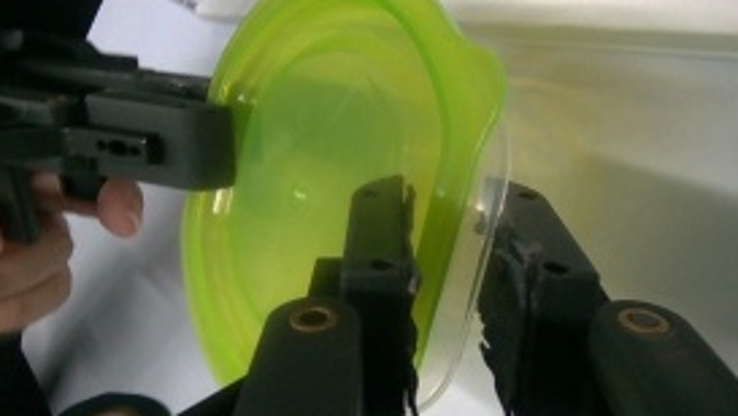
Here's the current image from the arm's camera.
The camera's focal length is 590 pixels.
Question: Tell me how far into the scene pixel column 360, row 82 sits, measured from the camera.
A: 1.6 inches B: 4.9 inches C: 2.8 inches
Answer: B

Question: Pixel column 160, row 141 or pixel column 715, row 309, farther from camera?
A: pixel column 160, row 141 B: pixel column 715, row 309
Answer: A

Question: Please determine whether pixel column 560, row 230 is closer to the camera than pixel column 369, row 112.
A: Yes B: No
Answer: A

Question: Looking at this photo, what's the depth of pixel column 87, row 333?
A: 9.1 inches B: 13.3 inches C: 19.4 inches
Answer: B

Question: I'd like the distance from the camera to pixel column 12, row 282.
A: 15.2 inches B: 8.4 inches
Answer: B

